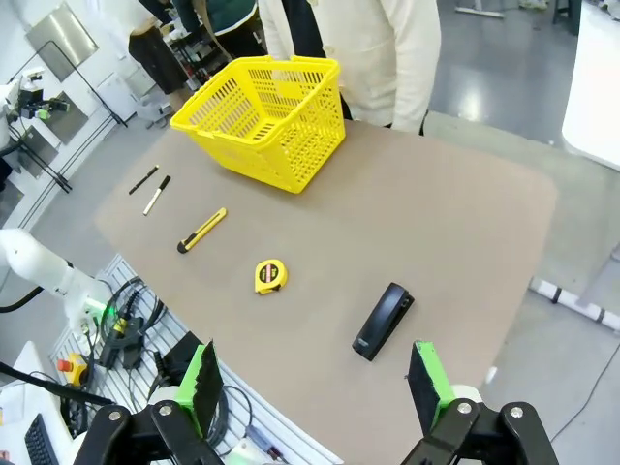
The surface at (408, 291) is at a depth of 54 cm.
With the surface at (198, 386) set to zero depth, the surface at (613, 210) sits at 117 cm.
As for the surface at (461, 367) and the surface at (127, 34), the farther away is the surface at (127, 34).
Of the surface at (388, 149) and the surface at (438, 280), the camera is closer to the surface at (438, 280).
